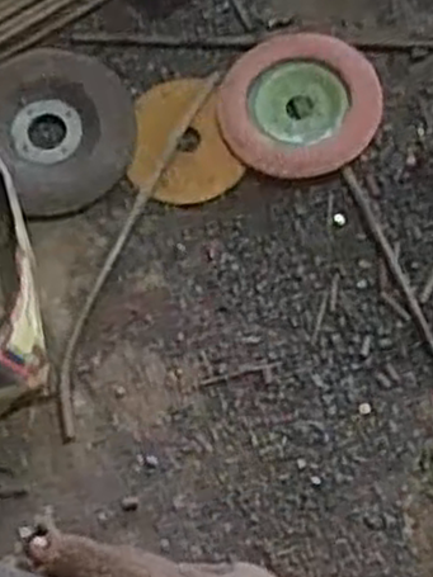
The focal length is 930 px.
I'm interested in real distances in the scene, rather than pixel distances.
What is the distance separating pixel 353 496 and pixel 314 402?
5.2 cm

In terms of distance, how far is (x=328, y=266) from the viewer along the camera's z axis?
1.636 feet

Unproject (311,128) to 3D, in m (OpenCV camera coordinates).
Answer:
(0.053, -0.089, 0.519)

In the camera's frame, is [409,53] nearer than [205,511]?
No

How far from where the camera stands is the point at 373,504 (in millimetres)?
453

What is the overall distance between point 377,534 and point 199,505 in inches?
3.52

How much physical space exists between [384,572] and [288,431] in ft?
0.275

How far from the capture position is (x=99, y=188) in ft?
1.720

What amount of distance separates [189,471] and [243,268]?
0.371ft

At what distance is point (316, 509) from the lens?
1.493 feet

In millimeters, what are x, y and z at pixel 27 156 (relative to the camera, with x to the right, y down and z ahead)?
(-104, -73, 526)

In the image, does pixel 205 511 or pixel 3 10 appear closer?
pixel 205 511

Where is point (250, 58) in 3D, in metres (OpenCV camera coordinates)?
(0.020, -0.130, 0.535)

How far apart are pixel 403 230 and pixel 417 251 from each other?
0.015 metres

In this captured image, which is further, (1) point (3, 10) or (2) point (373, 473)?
(1) point (3, 10)

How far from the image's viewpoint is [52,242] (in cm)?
51.5

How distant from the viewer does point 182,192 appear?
1.704 ft

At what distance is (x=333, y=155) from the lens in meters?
0.513

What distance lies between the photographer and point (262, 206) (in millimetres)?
514

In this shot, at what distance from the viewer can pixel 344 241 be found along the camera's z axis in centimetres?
50.2

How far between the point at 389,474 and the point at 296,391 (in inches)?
2.50
